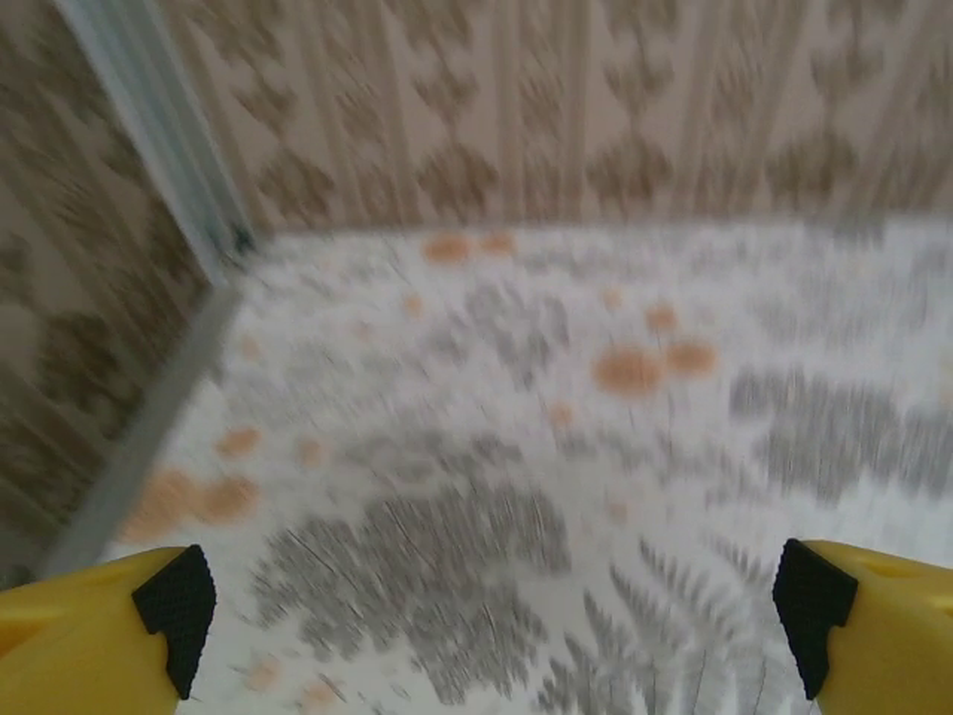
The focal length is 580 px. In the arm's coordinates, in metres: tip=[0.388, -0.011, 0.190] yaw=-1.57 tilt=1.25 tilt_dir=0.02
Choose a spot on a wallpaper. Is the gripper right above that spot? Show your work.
Wallpaper: at (368, 112)
Where the gripper would land: below the image
Error right in the image ≈ -0.098 m
Error up in the image ≈ 0.416 m
Image right, in the arm's axes = (cos(yaw), sin(yaw)) = (cos(-1.57), sin(-1.57)) = (0.001, -1.000)
Image up, in the arm's axes = (-sin(yaw), cos(yaw)) = (1.000, 0.001)
Move = error right × image right + error up × image up = -0.098 × (0.001, -1.000) + 0.416 × (1.000, 0.001) = (0.416, 0.098) m
Target = tip + move = (0.388, -0.011) + (0.416, 0.098) = (0.804, 0.087) m
Distance to move = √(0.416² + 0.098²) = 0.427 m
Lined up (within 0.02 m)? 0.427 ≥ 0.02, so no
